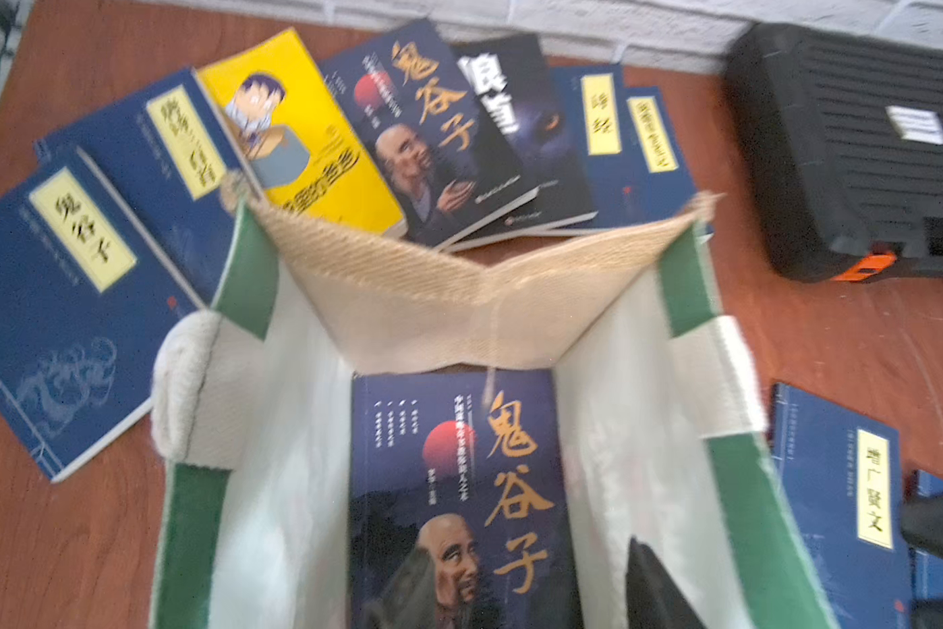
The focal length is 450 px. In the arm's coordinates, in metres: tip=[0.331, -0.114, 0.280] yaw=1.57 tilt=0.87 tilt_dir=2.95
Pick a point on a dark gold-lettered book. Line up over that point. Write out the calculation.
Dark gold-lettered book: pixel (456, 517)
Where the gripper would land: (460, 514)
Gap right in the image ≈ -0.002 m
Gap up in the image ≈ -0.002 m
Image right, in the arm's axes = (cos(yaw), sin(yaw)) = (cos(1.57), sin(1.57)) = (0.001, 1.000)
Image up, in the arm's axes = (-sin(yaw), cos(yaw)) = (-1.000, 0.001)
Move = gap right · image right + gap up · image up = -0.002 · (0.001, 1.000) + (-0.002) · (-1.000, 0.001) = (0.002, -0.002) m
Target = tip + move = (0.331, -0.114) + (0.002, -0.002) = (0.333, -0.116) m
Length of the move = √(0.002² + (-0.002)²) = 0.003 m
Already lined up (within 0.02 m)? 0.003 < 0.02, so yes
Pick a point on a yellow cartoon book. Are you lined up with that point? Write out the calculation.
Yellow cartoon book: pixel (297, 138)
Where the gripper would land: (460, 514)
Gap right in the image ≈ -0.153 m
Gap up in the image ≈ 0.273 m
Image right, in the arm's axes = (cos(yaw), sin(yaw)) = (cos(1.57), sin(1.57)) = (0.001, 1.000)
Image up, in the arm's axes = (-sin(yaw), cos(yaw)) = (-1.000, 0.001)
Move = gap right · image right + gap up · image up = -0.153 · (0.001, 1.000) + 0.273 · (-1.000, 0.001) = (-0.273, -0.153) m
Target = tip + move = (0.331, -0.114) + (-0.273, -0.153) = (0.058, -0.267) m
Length of the move = √((-0.273)² + (-0.153)²) = 0.313 m
Lined up (within 0.02 m)? 0.313 ≥ 0.02, so no
